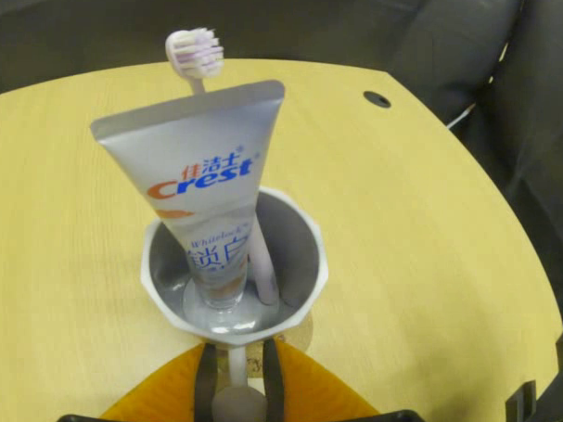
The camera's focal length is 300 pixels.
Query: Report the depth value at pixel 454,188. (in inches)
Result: around 16.7 in
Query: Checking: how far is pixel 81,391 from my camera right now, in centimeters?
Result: around 15.0 cm
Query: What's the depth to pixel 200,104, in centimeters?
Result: around 6.2 cm
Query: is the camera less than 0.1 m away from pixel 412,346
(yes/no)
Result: no
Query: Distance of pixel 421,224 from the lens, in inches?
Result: around 13.8 in
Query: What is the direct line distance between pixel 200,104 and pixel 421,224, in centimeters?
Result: around 35.3 cm
